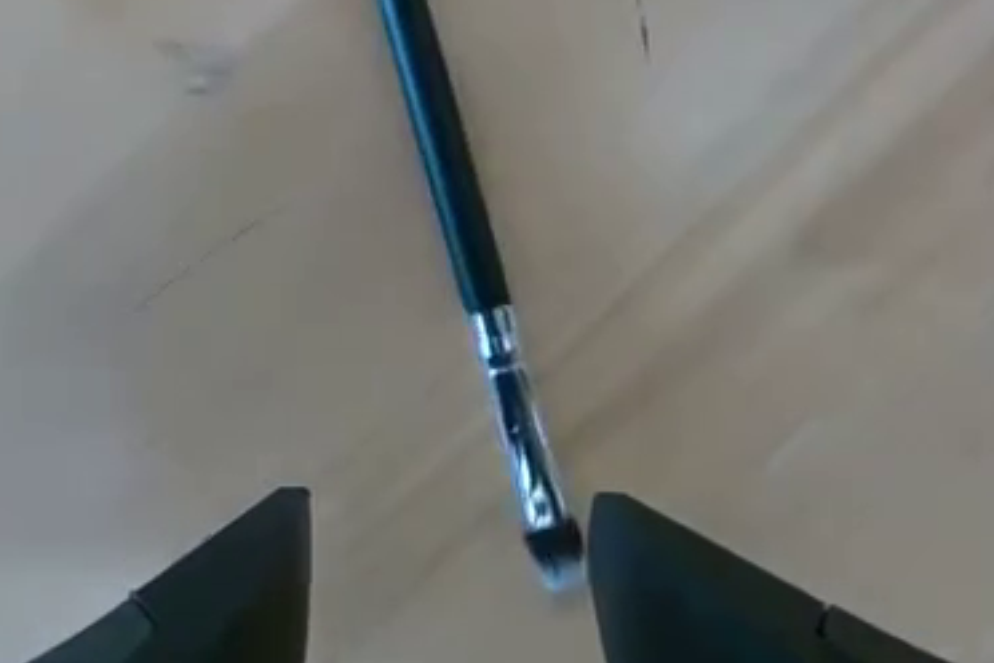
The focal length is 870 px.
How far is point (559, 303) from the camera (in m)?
0.114
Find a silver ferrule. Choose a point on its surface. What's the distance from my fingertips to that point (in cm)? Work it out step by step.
Where the fingertips would meet: pixel (468, 540), depth ≈ 11.0 cm
Silver ferrule: pixel (533, 469), depth ≈ 11.7 cm
Ahead = object depth − fingertip depth = 11.7 − 11.0 = 0.7 cm
Right of the fingertips ≈ 0.9 cm
Down from the fingertips ≈ -0.8 cm
Distance = √(ahead² + right² + down²) = √(0.7² + 0.9² + (-0.8)²) = 1.4 cm
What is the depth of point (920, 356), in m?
0.118
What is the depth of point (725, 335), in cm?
11.6
